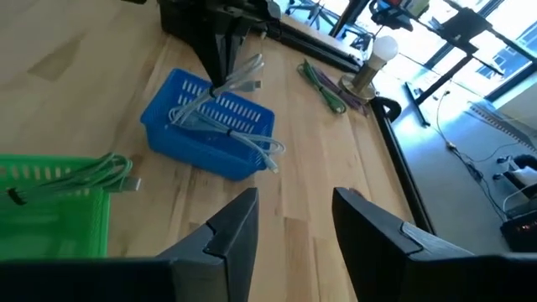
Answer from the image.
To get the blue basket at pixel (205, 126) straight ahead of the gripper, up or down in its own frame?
down
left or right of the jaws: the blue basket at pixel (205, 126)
left
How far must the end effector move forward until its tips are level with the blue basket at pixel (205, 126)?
0.269 m
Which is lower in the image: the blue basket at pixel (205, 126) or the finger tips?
the finger tips
